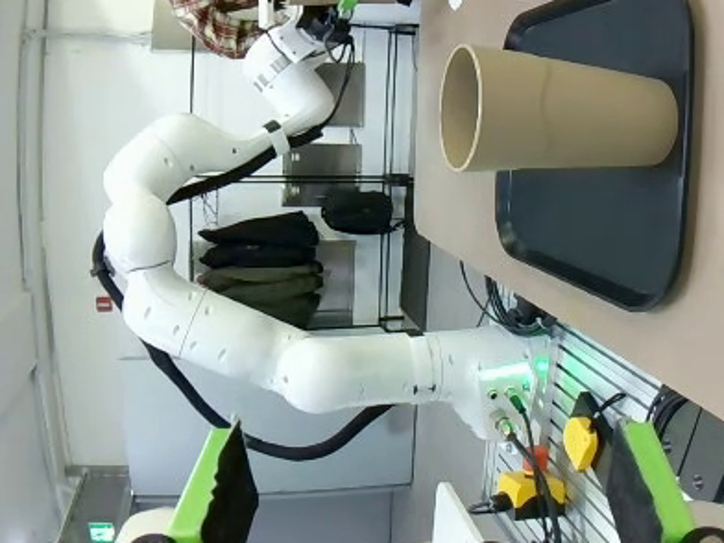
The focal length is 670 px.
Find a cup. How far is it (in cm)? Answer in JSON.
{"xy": [514, 108], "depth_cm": 40.6}
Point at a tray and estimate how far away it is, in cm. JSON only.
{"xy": [601, 228], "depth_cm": 56.4}
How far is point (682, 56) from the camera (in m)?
0.438
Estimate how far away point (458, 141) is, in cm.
47.5
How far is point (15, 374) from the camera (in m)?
3.496
